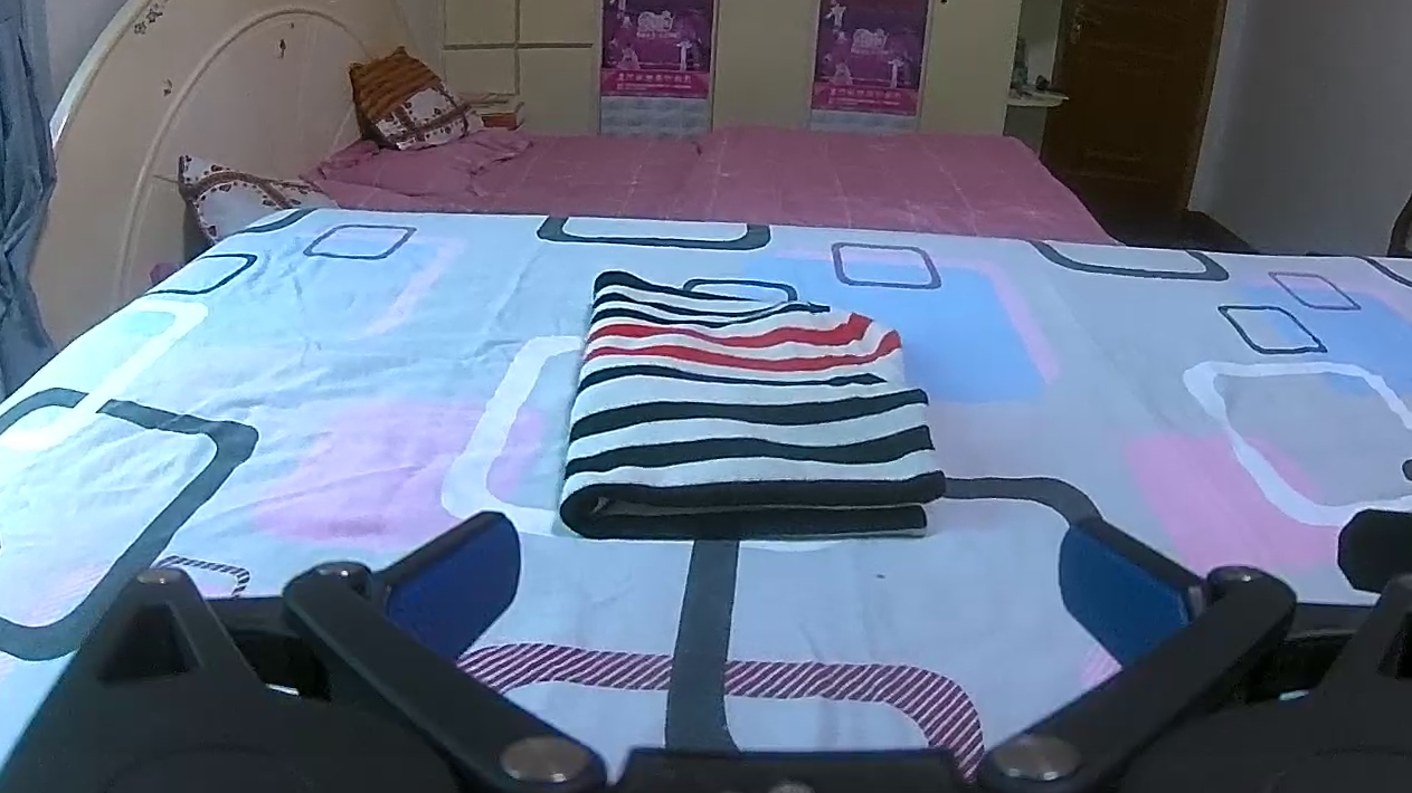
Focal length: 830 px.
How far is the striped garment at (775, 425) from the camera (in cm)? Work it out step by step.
True size: about 21.9 cm
Edge pixels: (575, 400), (933, 446)
Apparent size = sqrt((933 - 575)^2 + (446 - 400)^2) = 361 px
Distance = focal length * true size / apparent size = 830 * 21.9 / 361 = 50.4 cm
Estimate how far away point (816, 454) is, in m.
0.477
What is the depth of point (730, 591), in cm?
41.1
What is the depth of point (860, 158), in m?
2.102
